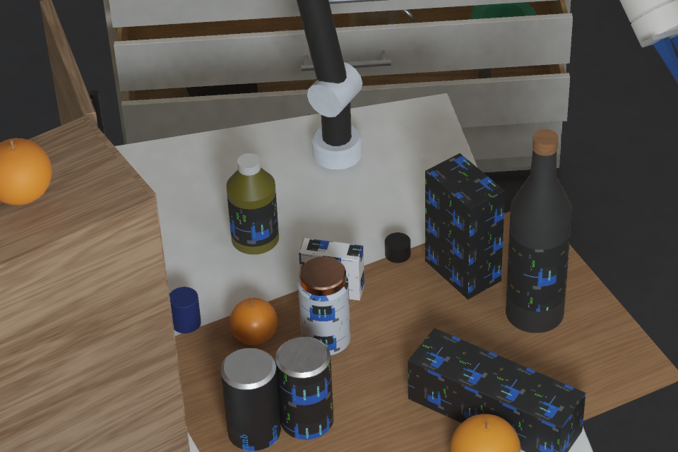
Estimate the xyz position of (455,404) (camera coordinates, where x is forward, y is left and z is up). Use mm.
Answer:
(2259, -143, -218)

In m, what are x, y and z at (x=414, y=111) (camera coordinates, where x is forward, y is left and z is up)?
(2.716, -0.111, 0.168)

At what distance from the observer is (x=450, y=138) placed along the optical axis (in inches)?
105.10

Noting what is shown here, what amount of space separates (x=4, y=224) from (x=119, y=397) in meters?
0.287

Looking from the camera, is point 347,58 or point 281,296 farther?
point 347,58

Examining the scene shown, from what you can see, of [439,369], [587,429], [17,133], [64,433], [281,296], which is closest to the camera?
[64,433]

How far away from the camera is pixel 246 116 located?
3272mm

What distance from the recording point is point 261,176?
244.3cm

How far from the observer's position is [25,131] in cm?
375.7

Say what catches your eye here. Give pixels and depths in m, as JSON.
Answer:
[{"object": "cylinder", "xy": [185, 309], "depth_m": 2.370}, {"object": "box", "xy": [464, 225], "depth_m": 2.350}]

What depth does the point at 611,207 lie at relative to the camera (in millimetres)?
3539

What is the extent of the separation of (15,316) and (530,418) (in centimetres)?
63.5

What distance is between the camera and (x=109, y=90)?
12.609 feet

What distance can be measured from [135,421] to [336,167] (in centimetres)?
60.3

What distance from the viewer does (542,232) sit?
226.1 cm

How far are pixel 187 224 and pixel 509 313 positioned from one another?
47.5 centimetres

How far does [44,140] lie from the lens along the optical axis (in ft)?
6.672

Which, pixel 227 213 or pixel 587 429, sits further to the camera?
pixel 587 429
